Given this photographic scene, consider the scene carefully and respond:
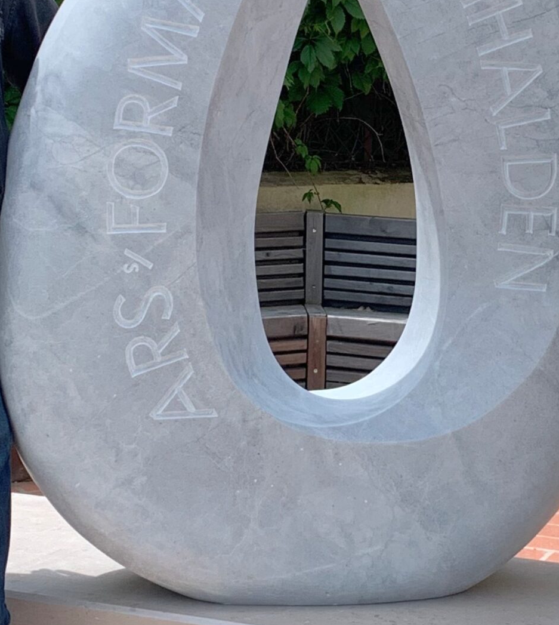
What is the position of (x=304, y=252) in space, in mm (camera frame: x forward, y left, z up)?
(7309, -107, 256)

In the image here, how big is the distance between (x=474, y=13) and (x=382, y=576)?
3.36ft

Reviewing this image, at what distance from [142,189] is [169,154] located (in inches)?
2.9

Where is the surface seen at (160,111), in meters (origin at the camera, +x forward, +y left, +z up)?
(2.93, 0.20, 0.34)

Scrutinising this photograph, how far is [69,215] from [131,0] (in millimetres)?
376

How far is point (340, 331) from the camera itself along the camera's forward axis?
6.93 metres

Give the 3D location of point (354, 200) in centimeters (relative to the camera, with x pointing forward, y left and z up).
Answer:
(841, -37, 55)

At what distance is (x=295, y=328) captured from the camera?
273 inches

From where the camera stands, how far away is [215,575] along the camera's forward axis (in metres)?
3.01

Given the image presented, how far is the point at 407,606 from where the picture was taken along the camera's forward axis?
3.08 m

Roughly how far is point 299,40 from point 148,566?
5.05 m

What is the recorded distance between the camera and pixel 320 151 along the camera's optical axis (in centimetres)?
874

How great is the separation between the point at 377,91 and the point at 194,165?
226 inches

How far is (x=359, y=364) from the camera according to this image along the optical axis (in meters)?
6.93

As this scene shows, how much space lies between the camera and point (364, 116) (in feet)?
28.5

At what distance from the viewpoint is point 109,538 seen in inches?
118

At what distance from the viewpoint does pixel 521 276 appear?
10.1ft

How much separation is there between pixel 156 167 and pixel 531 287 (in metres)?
0.71
